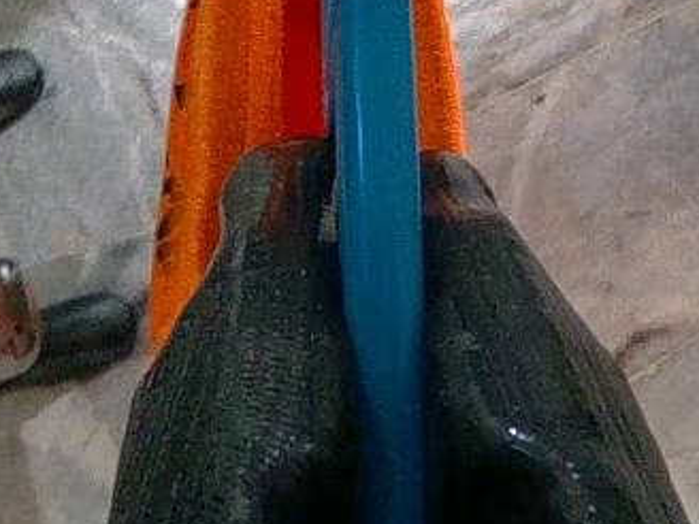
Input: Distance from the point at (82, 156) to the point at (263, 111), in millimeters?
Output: 763
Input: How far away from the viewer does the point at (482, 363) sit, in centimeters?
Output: 6.2
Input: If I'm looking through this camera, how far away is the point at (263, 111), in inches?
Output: 4.5
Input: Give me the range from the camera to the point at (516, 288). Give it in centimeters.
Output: 6.8
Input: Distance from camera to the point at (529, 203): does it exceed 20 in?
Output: yes
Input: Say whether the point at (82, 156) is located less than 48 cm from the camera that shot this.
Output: no
